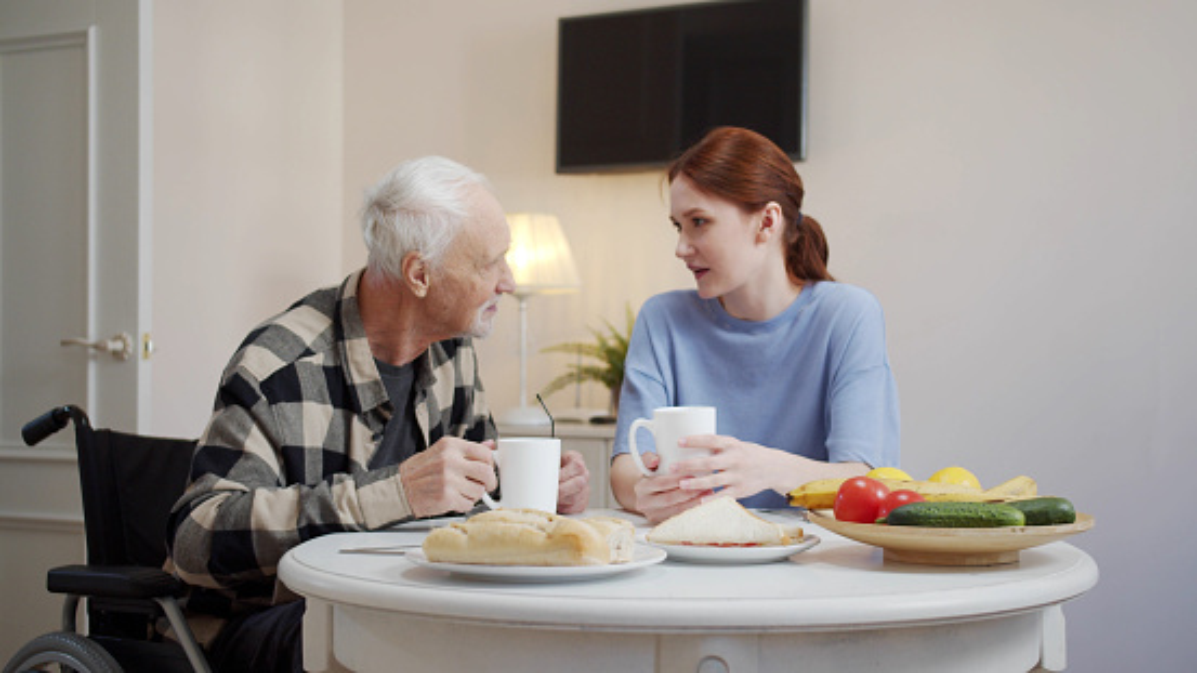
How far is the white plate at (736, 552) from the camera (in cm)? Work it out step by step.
Opposite edges: (654, 546), (820, 537)
True size ~ 17.4 cm
Size in the image = sqrt((820 - 654)**2 + (546 - 537)**2) = 166 px
Focal length ~ 1140 px
Distance from the camera = focal length * true size / size in the image = 1140 * 17.4 / 166 = 119.5 cm
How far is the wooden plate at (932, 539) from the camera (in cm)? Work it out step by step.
Opposite edges: (807, 520), (1094, 521)
True size ~ 28.7 cm
Size in the image = sqrt((1094 - 807)**2 + (521 - 520)**2) = 287 px
Distance from the camera = focal length * true size / size in the image = 1140 * 28.7 / 287 = 114.0 cm
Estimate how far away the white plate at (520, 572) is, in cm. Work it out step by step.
Opposite edges: (406, 559), (667, 556)
True size ~ 24.4 cm
Size in the image = sqrt((667 - 406)**2 + (559 - 556)**2) = 261 px
Distance from the camera = focal length * true size / size in the image = 1140 * 24.4 / 261 = 106.6 cm
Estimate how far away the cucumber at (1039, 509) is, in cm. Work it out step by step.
Opposite edges: (1011, 505), (1074, 505)
True size ~ 6.3 cm
Size in the image = 1074 - 1011 = 63 px
Distance from the camera = focal length * true size / size in the image = 1140 * 6.3 / 63 = 114.0 cm
